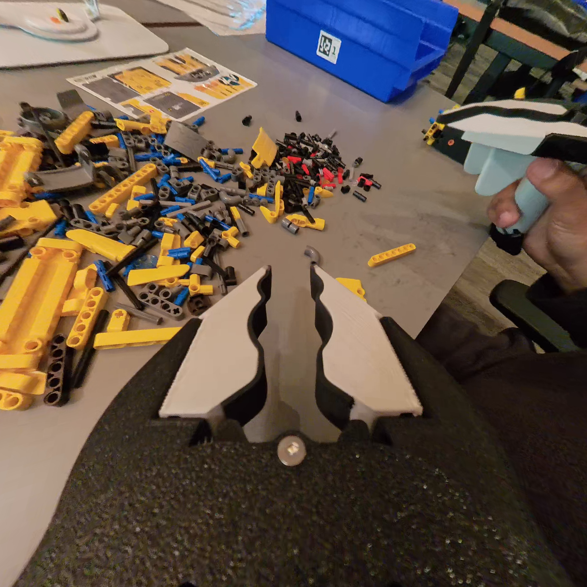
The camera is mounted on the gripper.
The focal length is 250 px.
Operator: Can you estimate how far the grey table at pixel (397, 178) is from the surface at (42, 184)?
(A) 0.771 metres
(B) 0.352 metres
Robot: B
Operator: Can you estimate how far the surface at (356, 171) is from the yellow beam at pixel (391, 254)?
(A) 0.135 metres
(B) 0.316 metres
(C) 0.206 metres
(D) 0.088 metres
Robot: A
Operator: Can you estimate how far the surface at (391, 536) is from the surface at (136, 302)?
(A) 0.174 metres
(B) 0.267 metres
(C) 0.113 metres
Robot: A
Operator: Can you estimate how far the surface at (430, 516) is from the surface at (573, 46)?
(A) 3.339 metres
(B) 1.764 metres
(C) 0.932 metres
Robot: B
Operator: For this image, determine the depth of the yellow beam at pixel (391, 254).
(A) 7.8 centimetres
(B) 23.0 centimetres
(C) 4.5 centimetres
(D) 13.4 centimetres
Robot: B
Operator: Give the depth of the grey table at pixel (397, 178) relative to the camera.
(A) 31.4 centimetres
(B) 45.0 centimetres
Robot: A
